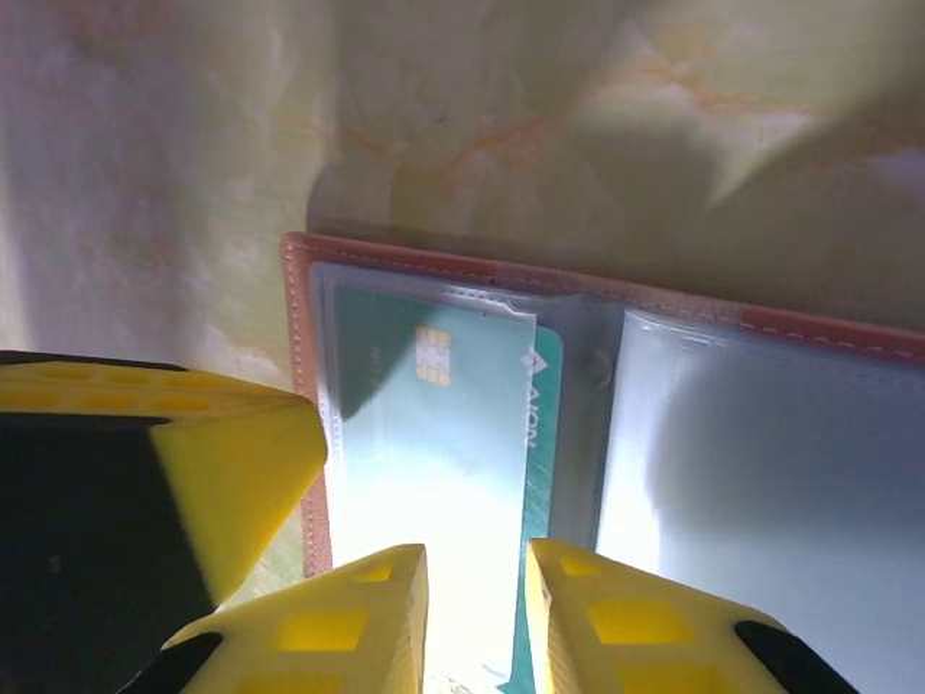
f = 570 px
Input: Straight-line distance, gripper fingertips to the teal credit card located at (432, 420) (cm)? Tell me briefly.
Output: 3.4 cm in a straight line.
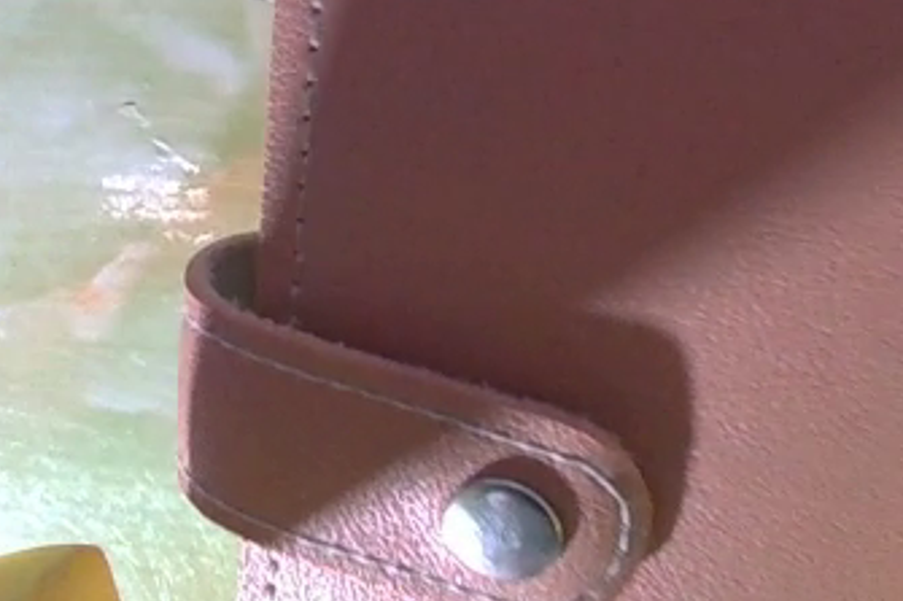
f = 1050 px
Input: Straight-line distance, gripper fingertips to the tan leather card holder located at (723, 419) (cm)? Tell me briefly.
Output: 2.3 cm in a straight line.
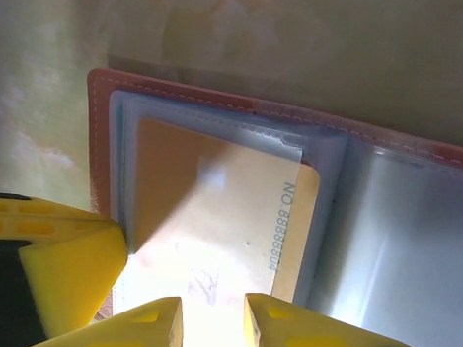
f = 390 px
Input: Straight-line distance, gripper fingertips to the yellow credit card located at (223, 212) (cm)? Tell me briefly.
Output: 2.6 cm in a straight line.
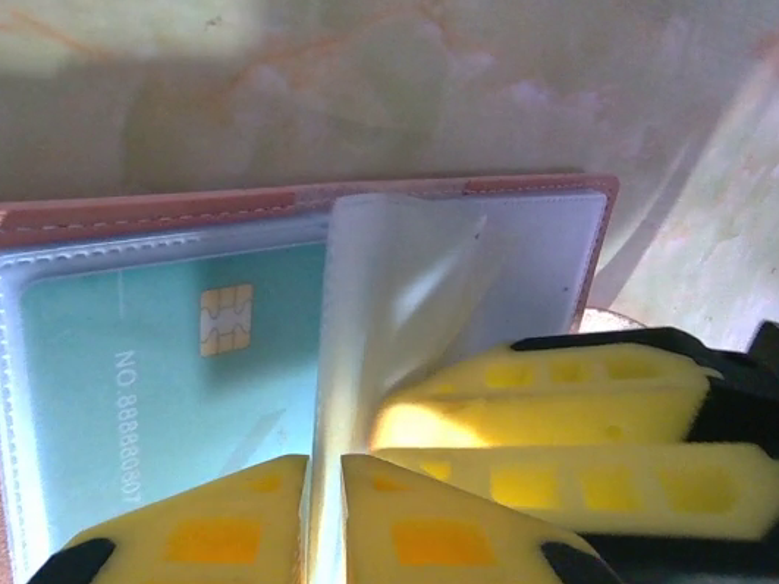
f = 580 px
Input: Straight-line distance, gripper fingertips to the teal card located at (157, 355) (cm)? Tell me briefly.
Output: 3.1 cm in a straight line.
